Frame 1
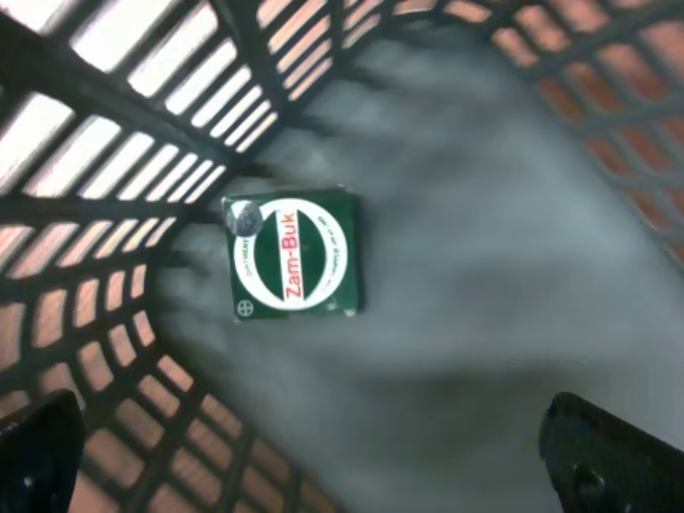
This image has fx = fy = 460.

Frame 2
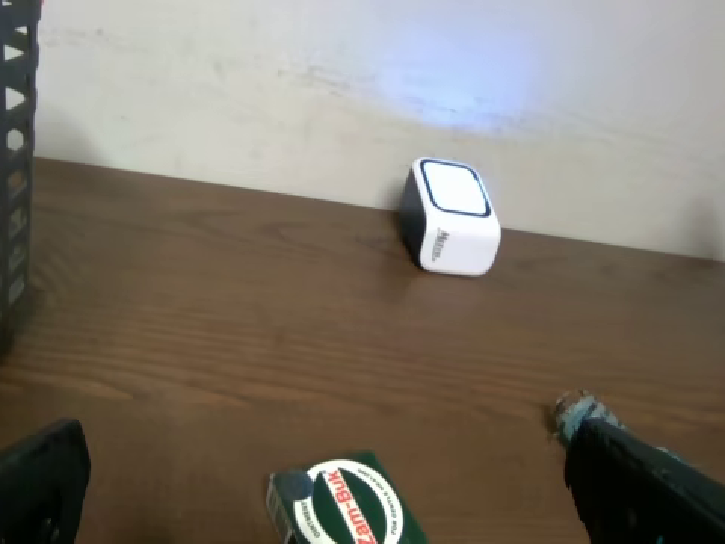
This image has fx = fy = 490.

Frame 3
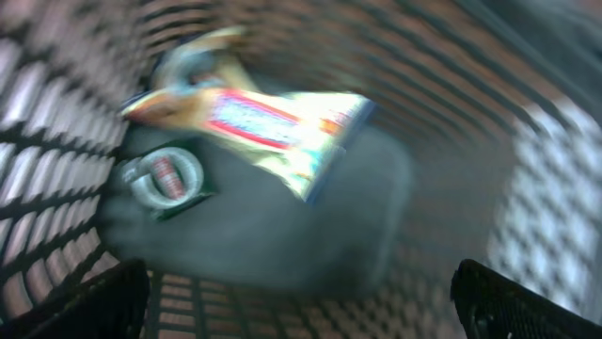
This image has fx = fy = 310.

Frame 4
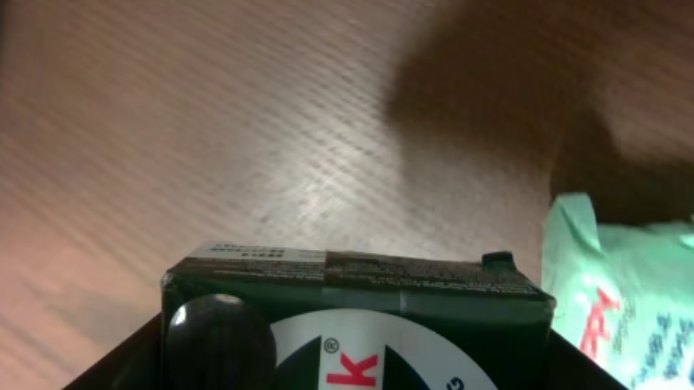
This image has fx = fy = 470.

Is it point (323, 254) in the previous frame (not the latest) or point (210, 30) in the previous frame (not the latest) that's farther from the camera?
point (323, 254) in the previous frame (not the latest)

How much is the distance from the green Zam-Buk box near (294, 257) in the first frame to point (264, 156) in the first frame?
around 0.06 m

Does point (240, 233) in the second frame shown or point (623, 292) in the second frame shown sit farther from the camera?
point (623, 292) in the second frame shown

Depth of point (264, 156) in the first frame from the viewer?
around 0.25 m

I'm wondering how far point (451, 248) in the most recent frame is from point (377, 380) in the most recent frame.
around 0.10 m

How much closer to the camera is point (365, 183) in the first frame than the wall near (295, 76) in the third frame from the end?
0.28 m

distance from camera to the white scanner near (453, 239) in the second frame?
around 0.50 m

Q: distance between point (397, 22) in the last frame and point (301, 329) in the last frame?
around 0.10 m

